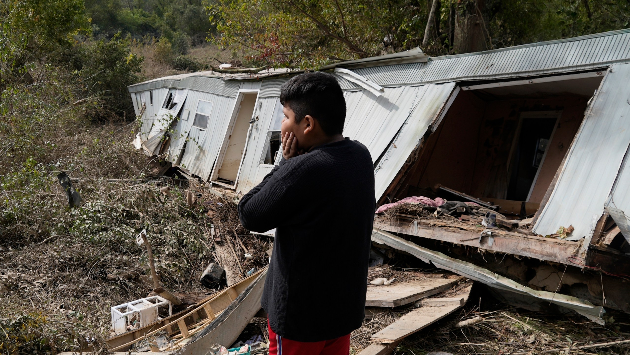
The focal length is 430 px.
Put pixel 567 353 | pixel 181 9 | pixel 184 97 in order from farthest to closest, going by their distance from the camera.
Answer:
1. pixel 181 9
2. pixel 184 97
3. pixel 567 353

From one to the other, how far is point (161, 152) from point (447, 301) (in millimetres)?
11256

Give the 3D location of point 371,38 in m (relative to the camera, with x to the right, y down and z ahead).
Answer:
(1.78, -4.37, 13.66)

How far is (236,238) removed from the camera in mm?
8148

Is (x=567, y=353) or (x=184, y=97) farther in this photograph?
(x=184, y=97)

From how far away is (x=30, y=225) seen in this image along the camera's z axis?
704 centimetres

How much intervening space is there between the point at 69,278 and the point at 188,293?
1634mm

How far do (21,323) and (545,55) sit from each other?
684cm

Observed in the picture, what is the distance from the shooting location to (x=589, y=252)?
4.20 meters

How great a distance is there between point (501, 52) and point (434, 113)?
126 centimetres

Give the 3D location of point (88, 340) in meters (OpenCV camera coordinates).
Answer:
(-2.15, 1.55, 4.13)

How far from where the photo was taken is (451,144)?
877cm

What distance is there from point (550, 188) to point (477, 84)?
2.06 meters

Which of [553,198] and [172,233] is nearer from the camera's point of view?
[553,198]

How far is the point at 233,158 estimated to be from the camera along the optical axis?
11609 millimetres

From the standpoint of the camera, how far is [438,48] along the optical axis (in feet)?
40.7

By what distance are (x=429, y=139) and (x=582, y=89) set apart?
2.54 metres

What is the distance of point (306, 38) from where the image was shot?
14.3 meters

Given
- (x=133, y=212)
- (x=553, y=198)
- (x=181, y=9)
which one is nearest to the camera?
(x=553, y=198)

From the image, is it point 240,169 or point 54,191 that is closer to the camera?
point 54,191

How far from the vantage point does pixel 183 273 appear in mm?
7023

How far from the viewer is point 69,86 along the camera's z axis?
13195 millimetres

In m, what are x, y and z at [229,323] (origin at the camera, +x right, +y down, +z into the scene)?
(-0.93, 1.58, 4.69)
